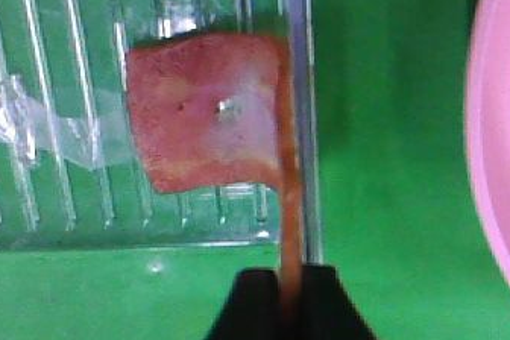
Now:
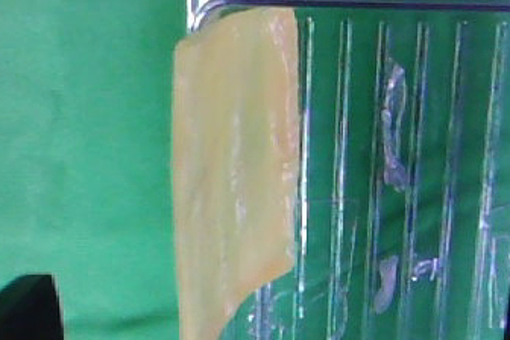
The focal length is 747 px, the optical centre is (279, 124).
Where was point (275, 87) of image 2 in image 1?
out of view
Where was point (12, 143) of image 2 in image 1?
out of view
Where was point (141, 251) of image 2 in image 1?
out of view
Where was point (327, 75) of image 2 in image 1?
out of view
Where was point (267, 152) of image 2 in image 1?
out of view
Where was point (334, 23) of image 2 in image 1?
out of view
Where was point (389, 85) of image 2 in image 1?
out of view
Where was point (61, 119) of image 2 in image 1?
out of view
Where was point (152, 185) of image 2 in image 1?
out of view
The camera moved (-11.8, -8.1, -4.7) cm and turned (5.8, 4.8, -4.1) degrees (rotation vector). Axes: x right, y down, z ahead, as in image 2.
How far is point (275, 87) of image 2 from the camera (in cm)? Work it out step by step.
In image 1: out of view, so can't triangulate
Depth ≈ 21.4 cm
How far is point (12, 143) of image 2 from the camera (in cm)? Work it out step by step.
In image 1: out of view, so can't triangulate
Depth ≈ 22.3 cm
